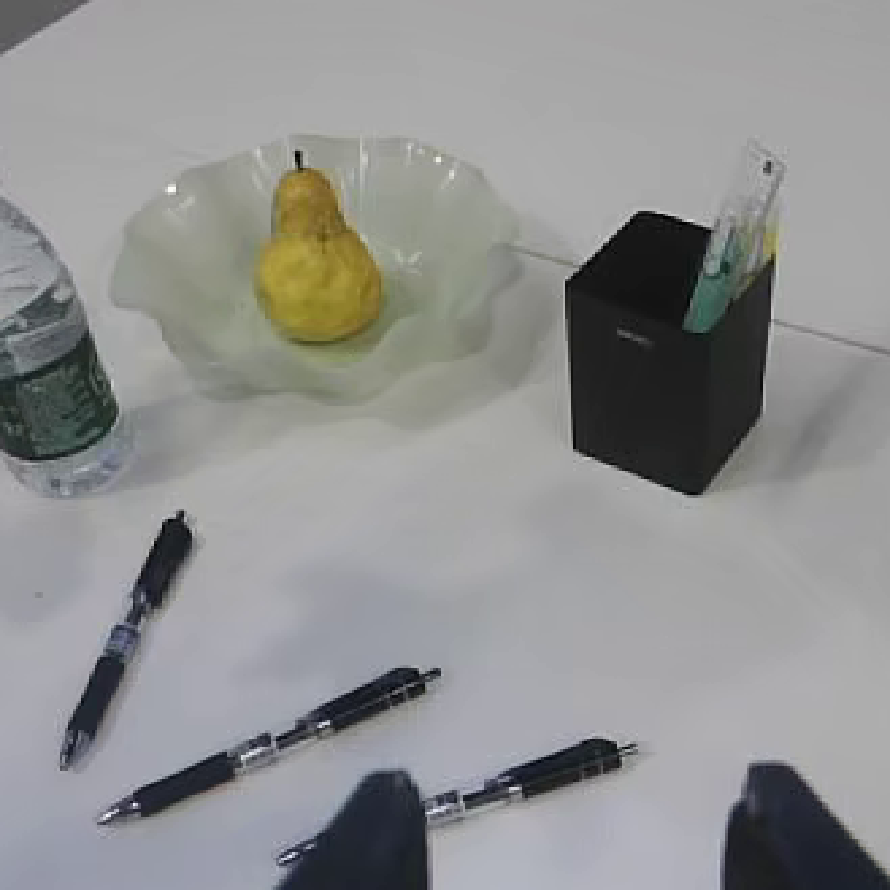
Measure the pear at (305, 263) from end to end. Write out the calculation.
Real size ~ 7.9 cm
Endpoints: (273, 206), (348, 337)
Apparent size = sqrt((348 - 273)**2 + (337 - 206)**2) = 151 px
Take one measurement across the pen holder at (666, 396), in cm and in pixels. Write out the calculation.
Real size ~ 12.3 cm
Endpoints: (650, 476), (676, 220)
Apparent size = sqrt((676 - 650)**2 + (476 - 220)**2) = 257 px
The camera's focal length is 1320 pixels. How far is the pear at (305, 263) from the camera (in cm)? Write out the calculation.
Depth = focal length * real size / apparent size = 1320 * 7.9 / 151 = 69.1 cm
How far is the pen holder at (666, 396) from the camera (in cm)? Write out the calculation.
Depth = focal length * real size / apparent size = 1320 * 12.3 / 257 = 63.2 cm
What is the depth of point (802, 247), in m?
0.794
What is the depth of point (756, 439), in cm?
67.8
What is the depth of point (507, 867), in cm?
51.1
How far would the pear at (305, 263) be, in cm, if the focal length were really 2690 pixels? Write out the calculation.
Depth = focal length * real size / apparent size = 2690 * 7.9 / 151 = 140.7 cm
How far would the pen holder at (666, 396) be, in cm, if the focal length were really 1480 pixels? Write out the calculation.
Depth = focal length * real size / apparent size = 1480 * 12.3 / 257 = 70.8 cm
